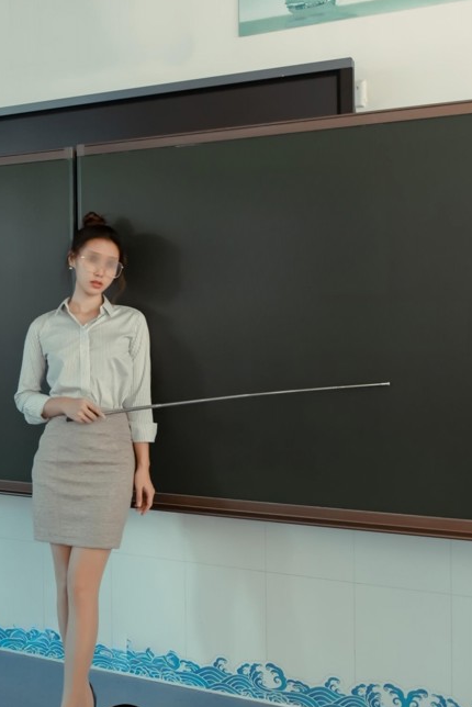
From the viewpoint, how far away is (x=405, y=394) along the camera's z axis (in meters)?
1.97

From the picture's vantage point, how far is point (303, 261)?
2047mm

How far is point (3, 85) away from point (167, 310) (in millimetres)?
1302

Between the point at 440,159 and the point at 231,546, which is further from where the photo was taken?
the point at 231,546

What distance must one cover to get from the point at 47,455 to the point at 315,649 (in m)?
1.14

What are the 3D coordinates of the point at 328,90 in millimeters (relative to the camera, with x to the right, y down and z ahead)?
(308, -872, 2240)

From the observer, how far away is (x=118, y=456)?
6.80 ft

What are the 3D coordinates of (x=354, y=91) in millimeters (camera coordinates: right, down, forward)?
(388, -860, 2222)

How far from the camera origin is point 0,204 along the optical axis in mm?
2395

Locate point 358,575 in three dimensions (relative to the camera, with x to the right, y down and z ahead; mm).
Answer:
(405, 734, 2358)

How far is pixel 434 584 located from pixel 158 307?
125cm

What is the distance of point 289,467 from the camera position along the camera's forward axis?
209 cm

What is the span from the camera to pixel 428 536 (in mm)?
1962

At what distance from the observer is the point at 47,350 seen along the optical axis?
215 centimetres

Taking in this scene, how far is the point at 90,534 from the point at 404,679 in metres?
1.14

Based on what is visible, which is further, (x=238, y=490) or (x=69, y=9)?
(x=69, y=9)

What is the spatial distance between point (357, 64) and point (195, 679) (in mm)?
2238

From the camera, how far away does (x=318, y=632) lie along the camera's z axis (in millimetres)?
2418

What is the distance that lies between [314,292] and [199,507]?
77 centimetres

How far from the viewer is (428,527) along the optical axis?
197cm

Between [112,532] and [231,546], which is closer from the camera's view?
[112,532]
